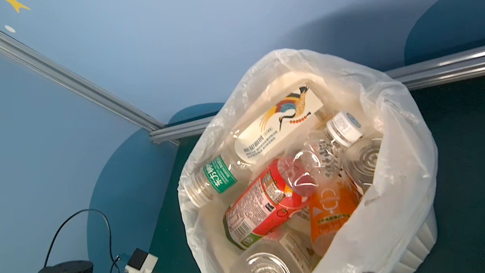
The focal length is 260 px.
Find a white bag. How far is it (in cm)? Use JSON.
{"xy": [384, 241], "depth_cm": 19.5}
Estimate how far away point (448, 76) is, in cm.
43.3
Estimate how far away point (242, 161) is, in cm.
34.2
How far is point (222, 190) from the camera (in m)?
0.356
